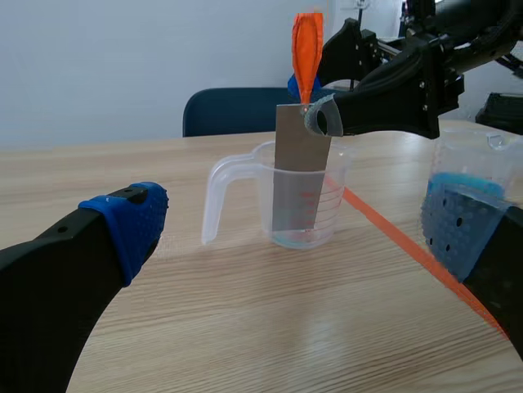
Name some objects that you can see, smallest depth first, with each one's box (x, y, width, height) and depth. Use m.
black plastic object: [0, 187, 147, 206]; 0.069 m
clear plastic measuring cup: [202, 142, 149, 107]; 0.283 m
orange tape strip: [343, 187, 164, 151]; 0.313 m
dark blue chair: [183, 88, 153, 49]; 0.743 m

